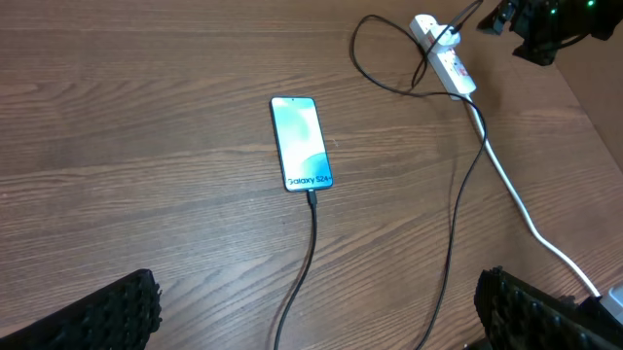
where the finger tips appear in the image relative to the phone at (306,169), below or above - below
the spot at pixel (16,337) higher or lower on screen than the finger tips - lower
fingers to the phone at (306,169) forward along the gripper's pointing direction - 36.0 centimetres
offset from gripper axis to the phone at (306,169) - left 0.9 centimetres, down 12.9 centimetres
